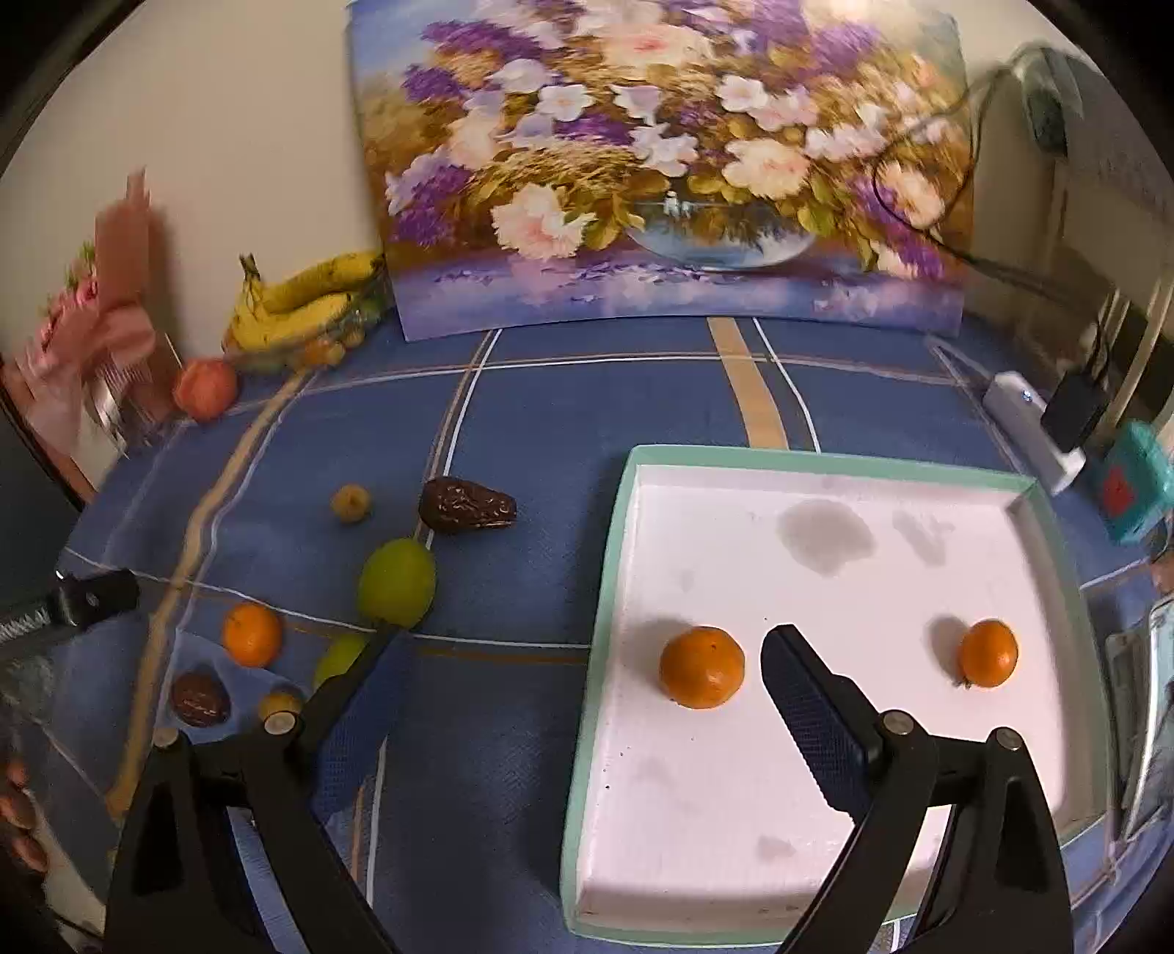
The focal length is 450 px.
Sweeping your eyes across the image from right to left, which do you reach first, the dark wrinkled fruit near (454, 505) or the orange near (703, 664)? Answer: the orange
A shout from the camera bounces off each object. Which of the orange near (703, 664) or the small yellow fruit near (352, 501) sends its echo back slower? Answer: the small yellow fruit
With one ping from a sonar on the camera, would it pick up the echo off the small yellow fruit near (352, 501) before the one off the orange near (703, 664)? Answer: no
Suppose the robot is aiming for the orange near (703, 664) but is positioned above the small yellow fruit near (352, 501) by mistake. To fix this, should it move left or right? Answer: right
